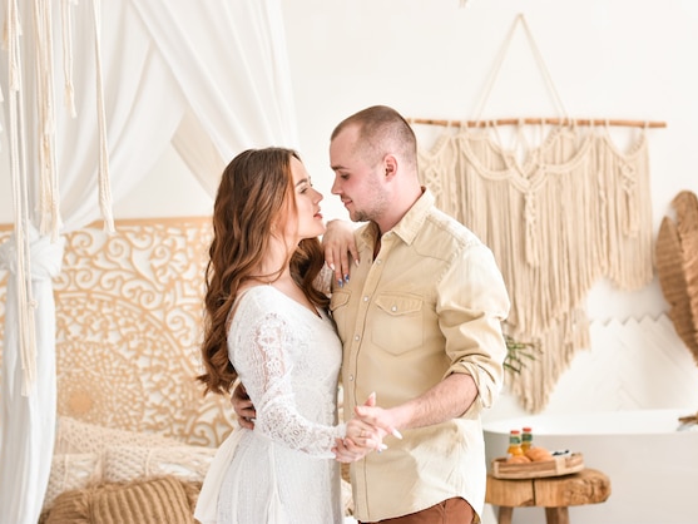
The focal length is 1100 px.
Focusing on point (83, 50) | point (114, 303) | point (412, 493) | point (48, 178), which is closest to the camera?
point (48, 178)

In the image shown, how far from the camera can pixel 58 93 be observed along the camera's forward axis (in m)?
3.99

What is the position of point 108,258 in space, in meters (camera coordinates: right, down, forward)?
(-1.15, -0.01, 5.27)

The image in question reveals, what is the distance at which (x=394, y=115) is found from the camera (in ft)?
8.65

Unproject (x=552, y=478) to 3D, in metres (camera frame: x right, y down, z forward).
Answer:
(0.84, 0.89, 4.52)

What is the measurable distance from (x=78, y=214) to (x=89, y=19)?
71 cm

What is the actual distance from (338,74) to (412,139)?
9.67ft

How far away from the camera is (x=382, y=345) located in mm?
2482

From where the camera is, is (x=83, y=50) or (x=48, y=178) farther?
(x=83, y=50)

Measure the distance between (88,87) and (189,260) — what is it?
1.47 metres

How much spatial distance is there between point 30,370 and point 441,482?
92 centimetres

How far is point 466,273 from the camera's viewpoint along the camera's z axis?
8.04 ft

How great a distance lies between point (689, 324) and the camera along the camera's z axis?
561cm

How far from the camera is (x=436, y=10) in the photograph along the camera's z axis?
18.5 feet

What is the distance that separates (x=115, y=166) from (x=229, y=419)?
1.63 metres

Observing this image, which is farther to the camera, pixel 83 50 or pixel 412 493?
pixel 83 50

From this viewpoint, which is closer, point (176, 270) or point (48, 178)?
point (48, 178)

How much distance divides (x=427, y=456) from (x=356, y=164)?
699 millimetres

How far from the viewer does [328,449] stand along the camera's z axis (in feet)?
7.29

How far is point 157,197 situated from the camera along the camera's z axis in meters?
5.34

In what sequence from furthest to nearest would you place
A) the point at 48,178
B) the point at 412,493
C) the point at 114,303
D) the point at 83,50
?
the point at 114,303
the point at 83,50
the point at 412,493
the point at 48,178

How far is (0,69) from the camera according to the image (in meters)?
3.72

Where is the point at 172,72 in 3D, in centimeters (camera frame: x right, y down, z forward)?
(-63, -67, 391)
